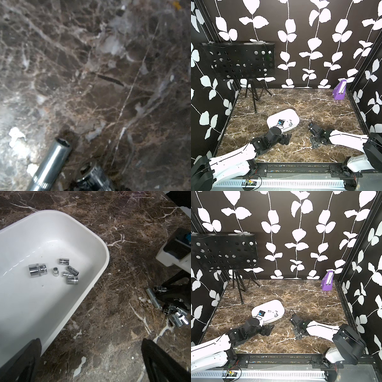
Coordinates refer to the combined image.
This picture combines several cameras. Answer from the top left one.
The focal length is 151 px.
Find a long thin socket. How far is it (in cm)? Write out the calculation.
Location: (45, 179)
Opposite edges: (34, 173), (53, 184)
Apparent size = sqrt((53 - 34)^2 + (184 - 173)^2) = 22 px
Physical size ≈ 1.3 cm
Depth = focal length * physical size / apparent size = 151 * 1.3 / 22 = 8.9 cm
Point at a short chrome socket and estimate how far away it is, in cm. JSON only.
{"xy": [96, 179], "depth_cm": 9.0}
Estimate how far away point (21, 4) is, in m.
0.084
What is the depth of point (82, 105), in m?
0.093
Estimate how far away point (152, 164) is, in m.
0.102
